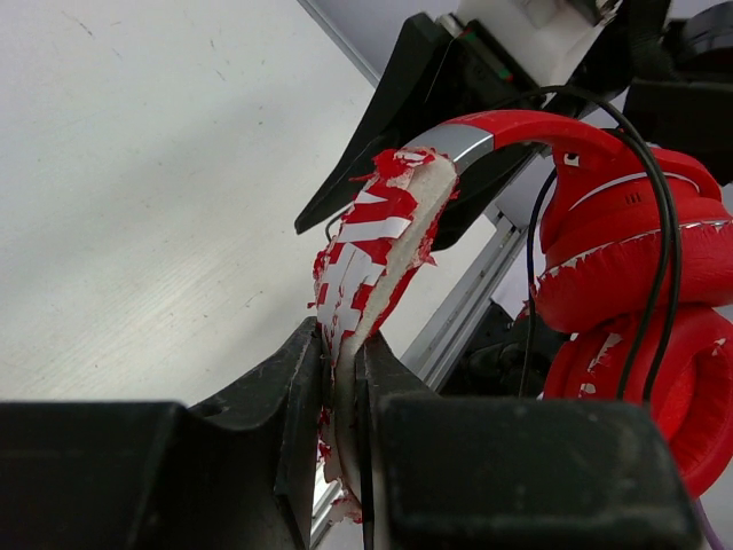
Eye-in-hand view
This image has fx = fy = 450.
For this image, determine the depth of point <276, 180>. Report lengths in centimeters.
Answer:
49.3
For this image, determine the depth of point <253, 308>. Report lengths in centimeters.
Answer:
43.3
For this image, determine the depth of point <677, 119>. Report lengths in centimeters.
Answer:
21.4
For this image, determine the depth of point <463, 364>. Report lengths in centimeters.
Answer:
52.5
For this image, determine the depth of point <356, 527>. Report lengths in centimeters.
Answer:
40.9
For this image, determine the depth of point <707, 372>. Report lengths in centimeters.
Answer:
17.7
